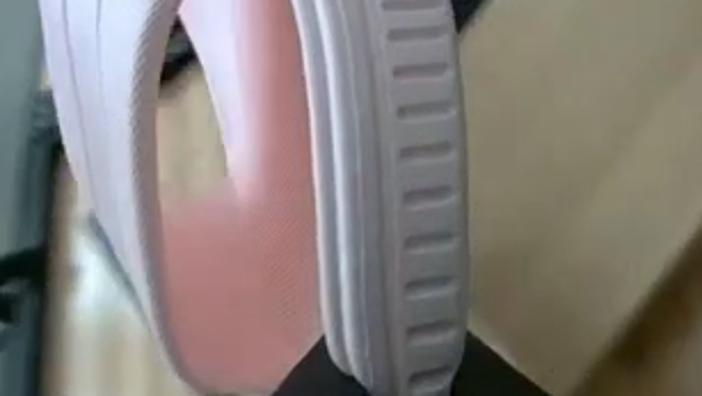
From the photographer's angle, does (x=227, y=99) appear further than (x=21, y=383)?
No

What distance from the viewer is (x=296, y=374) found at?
0.086m

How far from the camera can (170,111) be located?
0.726m

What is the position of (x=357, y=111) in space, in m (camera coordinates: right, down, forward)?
(0.001, -0.009, 0.082)

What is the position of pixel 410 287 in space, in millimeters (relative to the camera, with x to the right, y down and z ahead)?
(7, 10, 85)

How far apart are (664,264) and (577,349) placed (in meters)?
0.057

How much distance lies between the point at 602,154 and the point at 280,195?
0.950ft

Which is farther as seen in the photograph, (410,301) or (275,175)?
(275,175)

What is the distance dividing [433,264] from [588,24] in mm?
391

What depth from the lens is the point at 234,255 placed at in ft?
0.491

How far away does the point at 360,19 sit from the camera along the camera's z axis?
0.082m

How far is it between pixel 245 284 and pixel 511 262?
269 millimetres

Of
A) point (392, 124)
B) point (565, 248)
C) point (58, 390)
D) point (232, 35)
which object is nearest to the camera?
point (392, 124)

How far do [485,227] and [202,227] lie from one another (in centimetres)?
28.6

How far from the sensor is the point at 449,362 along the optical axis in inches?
3.41

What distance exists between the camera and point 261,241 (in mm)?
149

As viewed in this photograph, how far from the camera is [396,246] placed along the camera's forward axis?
84mm

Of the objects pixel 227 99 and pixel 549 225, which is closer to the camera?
pixel 227 99

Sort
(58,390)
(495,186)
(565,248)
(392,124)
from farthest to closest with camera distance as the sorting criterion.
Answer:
(58,390) > (495,186) > (565,248) > (392,124)

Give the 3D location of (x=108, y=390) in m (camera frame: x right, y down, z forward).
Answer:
(-0.198, 0.157, 0.596)

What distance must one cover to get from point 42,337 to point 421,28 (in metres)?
0.676

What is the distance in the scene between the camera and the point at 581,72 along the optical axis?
0.426m

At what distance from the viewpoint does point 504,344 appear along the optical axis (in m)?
0.378
